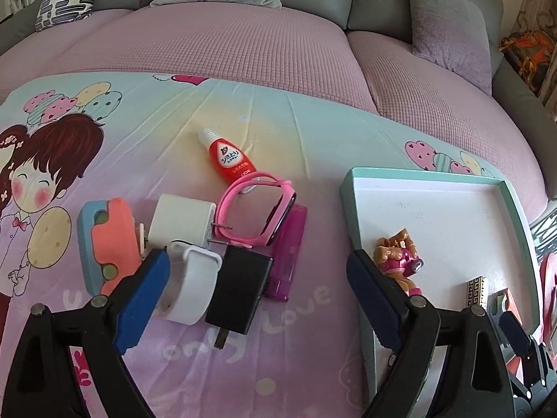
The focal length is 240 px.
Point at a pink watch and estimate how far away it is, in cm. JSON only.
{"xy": [280, 211], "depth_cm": 17.0}
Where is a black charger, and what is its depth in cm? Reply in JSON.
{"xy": [243, 273], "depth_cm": 13.4}
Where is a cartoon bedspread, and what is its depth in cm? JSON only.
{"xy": [69, 140], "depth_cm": 21.6}
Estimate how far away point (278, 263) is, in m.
0.169
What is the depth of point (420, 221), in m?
0.200
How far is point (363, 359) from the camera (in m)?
0.133
